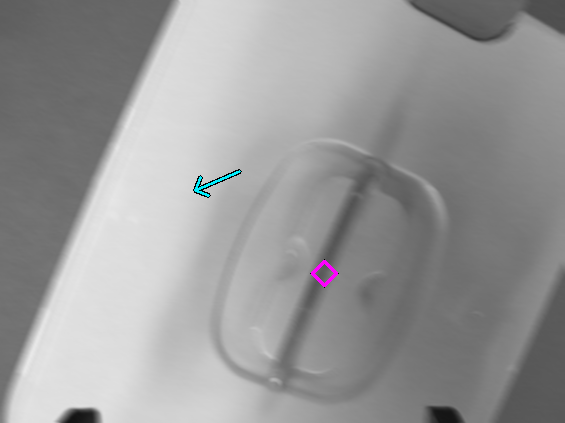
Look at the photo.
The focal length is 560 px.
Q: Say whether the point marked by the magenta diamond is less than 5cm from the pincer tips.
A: no
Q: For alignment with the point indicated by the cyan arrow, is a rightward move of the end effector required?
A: no
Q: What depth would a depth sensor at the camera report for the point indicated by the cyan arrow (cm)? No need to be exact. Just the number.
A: 26
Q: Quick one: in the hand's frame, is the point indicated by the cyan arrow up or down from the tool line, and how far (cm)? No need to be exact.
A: up 6
